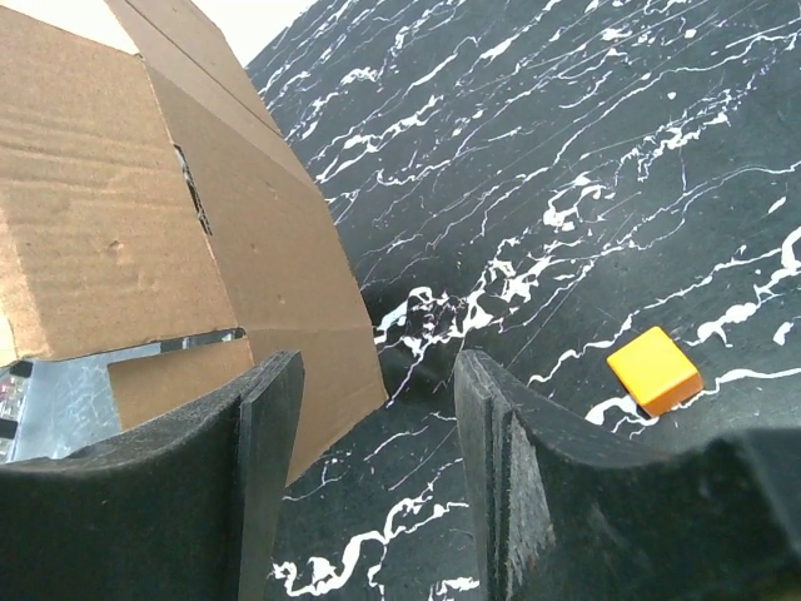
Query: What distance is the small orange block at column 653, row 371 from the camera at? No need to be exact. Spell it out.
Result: Twenty-three centimetres
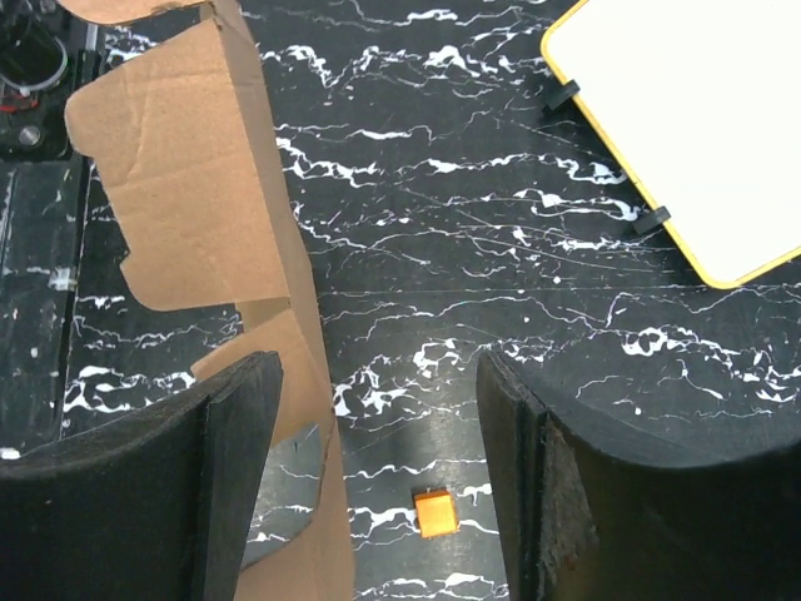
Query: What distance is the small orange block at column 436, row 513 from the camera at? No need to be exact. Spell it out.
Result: Thirty-nine centimetres
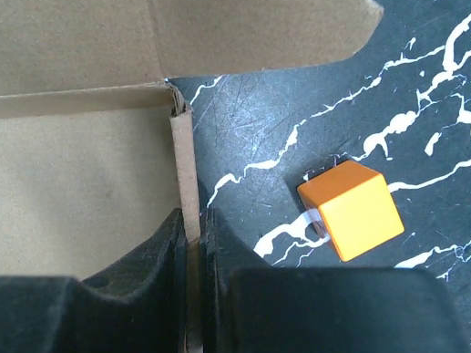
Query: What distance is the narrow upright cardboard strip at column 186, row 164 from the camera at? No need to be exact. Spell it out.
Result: Twelve centimetres
